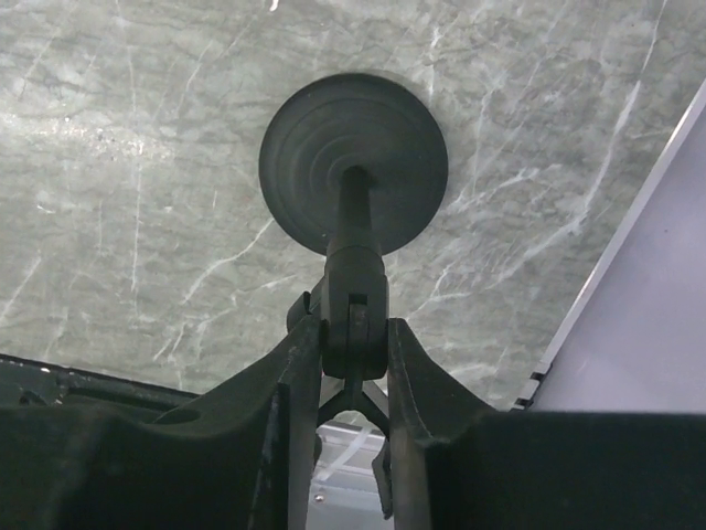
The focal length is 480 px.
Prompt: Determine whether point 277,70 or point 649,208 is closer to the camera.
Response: Point 277,70.

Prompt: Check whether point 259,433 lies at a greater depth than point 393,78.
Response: No.

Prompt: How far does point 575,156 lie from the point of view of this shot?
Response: Approx. 0.306 m.

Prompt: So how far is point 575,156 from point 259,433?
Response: Approx. 0.301 m.

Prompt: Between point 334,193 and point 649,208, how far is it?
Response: Approx. 0.222 m.

